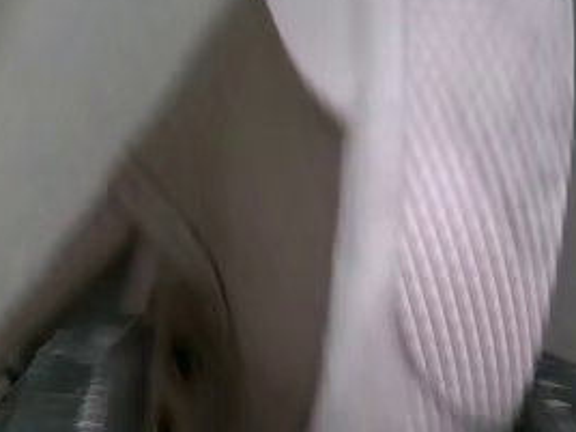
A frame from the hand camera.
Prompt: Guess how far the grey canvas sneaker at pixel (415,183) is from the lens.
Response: That's 66 millimeters.

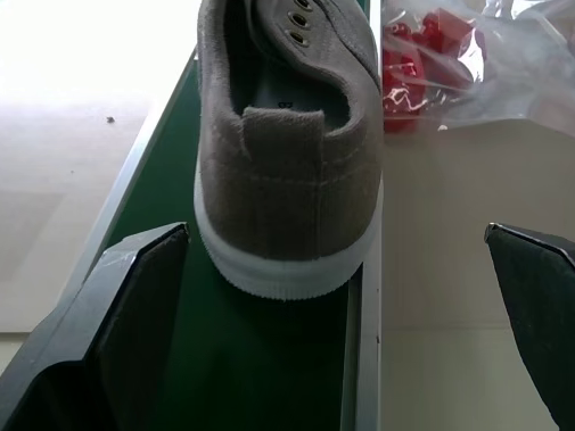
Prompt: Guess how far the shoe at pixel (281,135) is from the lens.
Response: That's 84 millimeters.

